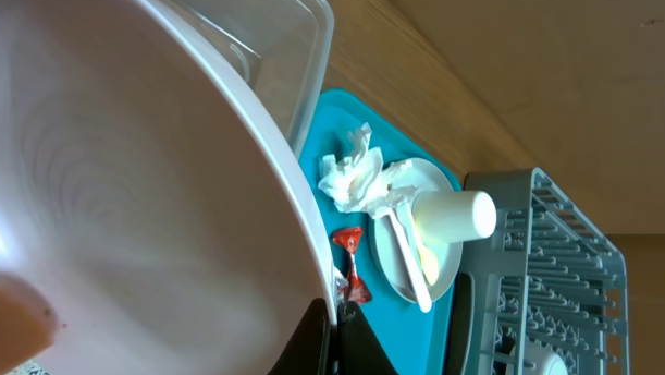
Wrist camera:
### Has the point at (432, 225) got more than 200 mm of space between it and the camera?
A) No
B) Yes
B)

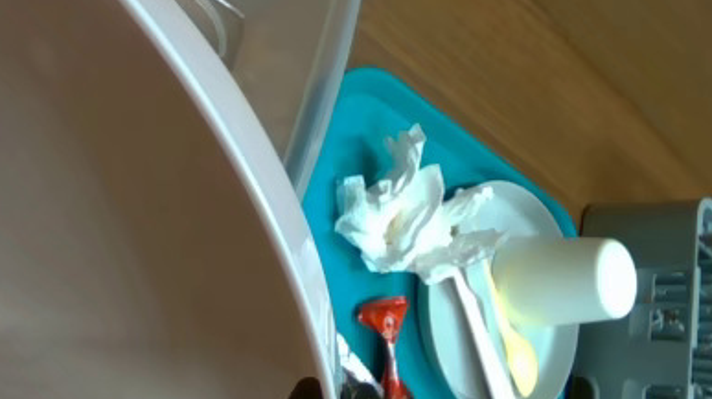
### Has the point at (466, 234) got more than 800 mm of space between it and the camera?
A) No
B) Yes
A)

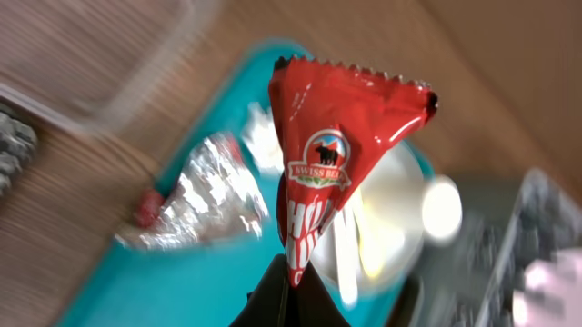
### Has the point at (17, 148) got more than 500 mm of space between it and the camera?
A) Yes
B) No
B)

